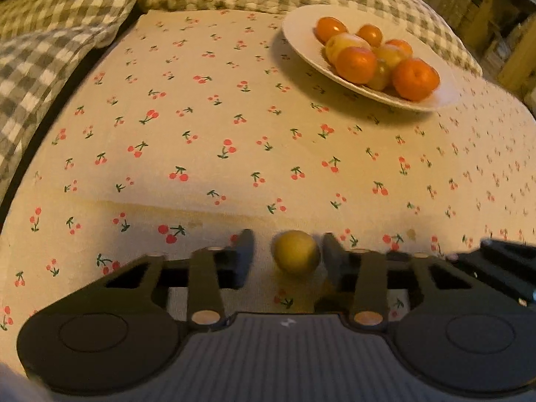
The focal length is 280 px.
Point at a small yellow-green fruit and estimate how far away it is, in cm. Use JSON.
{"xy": [296, 252], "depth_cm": 15.0}
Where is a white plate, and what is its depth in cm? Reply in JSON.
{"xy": [303, 31], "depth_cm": 27.8}
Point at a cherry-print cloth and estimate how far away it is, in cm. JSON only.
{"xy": [229, 128], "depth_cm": 21.7}
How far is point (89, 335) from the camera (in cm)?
4.4
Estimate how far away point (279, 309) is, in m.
0.147
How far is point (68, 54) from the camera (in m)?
0.181
